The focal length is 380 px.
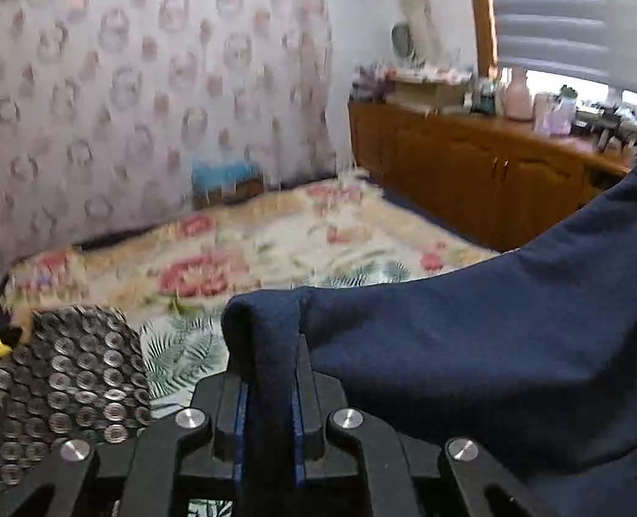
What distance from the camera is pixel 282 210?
4.339 ft

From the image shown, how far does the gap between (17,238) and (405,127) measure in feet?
6.942

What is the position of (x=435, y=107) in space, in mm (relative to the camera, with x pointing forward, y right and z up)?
(1638, 580, 714)

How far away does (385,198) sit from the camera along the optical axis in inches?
54.66

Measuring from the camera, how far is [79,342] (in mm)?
263

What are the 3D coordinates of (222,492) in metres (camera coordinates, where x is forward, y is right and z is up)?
(0.064, -0.018, -0.048)

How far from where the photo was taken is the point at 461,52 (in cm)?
173.3

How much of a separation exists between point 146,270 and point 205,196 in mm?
846

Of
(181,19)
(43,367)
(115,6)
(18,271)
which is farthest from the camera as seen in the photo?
(181,19)

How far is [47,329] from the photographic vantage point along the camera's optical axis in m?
0.260

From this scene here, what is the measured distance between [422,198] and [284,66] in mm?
1021

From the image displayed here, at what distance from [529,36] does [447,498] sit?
203.3cm

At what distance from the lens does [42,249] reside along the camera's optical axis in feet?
5.163

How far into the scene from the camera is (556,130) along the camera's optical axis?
1215mm

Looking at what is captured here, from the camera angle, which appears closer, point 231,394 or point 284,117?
point 231,394

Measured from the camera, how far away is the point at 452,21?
167.9cm

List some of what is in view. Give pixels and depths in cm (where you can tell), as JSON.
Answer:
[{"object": "flowered bed", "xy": [273, 240], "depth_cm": 115.7}, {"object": "navy garment", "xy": [506, 343]}]

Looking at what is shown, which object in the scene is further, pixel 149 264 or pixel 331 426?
pixel 149 264
